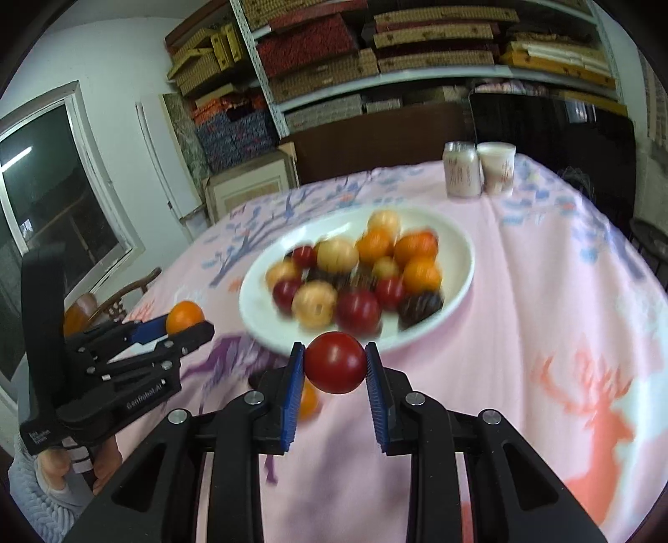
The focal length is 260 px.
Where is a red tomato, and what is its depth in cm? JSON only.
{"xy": [335, 361], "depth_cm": 10.7}
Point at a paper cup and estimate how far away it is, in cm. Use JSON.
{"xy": [497, 155], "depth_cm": 31.4}
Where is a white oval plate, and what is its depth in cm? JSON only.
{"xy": [282, 327], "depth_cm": 25.4}
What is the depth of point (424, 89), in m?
0.892
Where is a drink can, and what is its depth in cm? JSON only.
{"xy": [460, 155], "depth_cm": 34.0}
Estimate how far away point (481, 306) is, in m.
0.211
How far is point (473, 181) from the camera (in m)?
0.358
